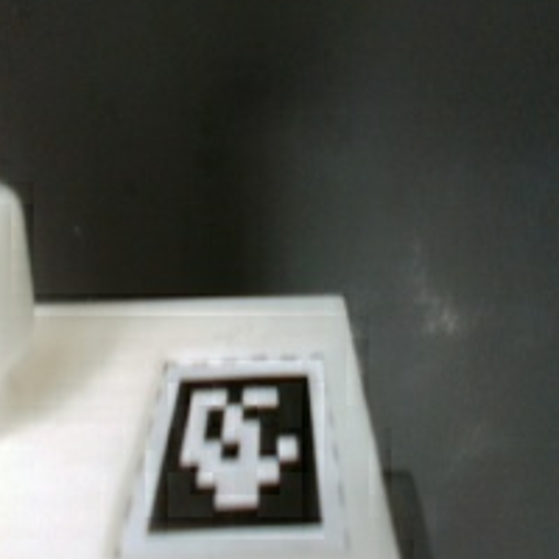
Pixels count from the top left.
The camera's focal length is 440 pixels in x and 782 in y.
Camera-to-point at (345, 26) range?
0.115 metres
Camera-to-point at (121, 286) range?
0.132 metres
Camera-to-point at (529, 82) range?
0.120 metres
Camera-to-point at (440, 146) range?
0.124 metres
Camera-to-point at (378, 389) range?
0.143 metres
